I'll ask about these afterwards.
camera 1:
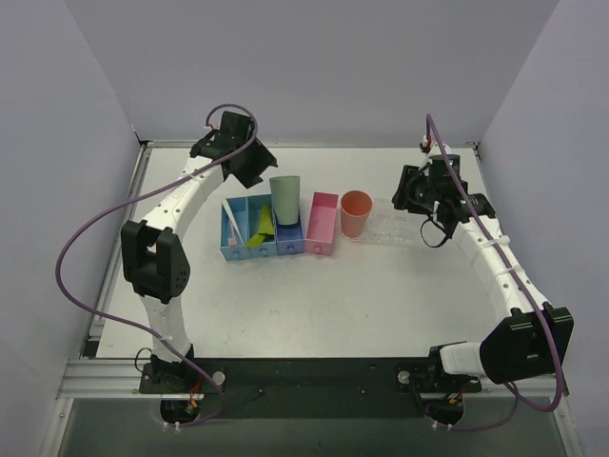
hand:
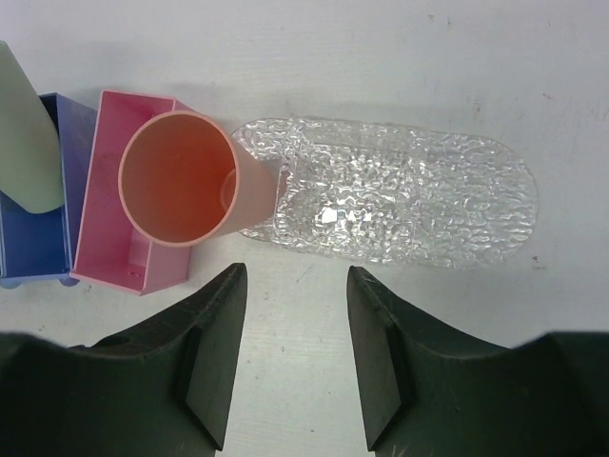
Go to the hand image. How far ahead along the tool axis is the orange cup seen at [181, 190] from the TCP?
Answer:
Around 138 millimetres
